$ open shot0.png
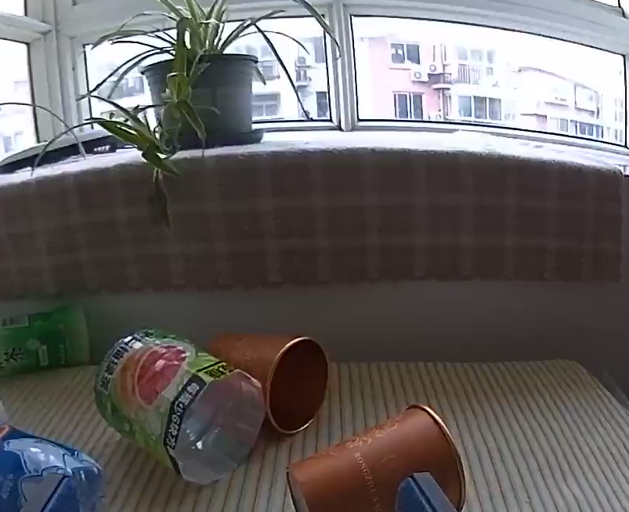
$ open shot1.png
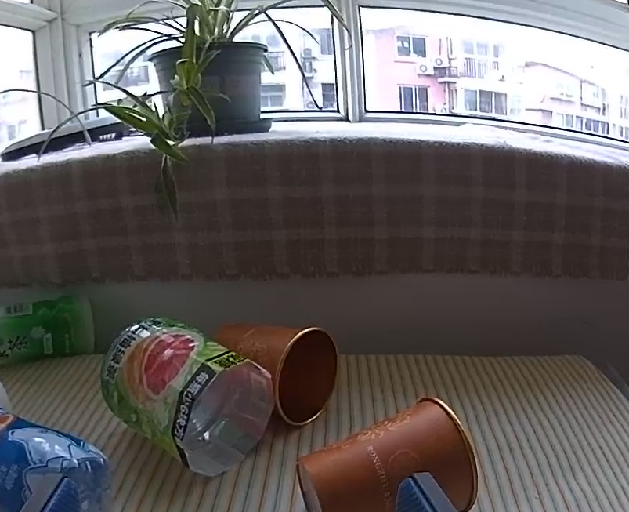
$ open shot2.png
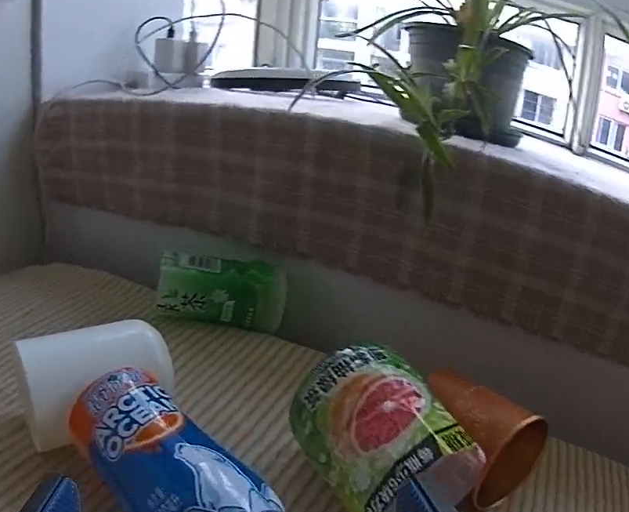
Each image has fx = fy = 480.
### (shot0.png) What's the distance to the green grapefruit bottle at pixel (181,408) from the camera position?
Roughly 25.6 cm.

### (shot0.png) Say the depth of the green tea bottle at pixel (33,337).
Roughly 40.8 cm.

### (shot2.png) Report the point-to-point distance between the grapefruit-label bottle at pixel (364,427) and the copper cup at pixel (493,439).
Roughly 8.3 cm.

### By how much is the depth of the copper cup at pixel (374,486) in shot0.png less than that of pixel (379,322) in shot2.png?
21.3 cm.

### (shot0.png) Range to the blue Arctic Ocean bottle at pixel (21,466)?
Roughly 20.2 cm.

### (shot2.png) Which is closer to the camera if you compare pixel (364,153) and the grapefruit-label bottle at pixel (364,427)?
The grapefruit-label bottle at pixel (364,427).

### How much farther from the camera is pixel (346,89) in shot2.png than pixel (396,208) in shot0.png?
25.6 cm.

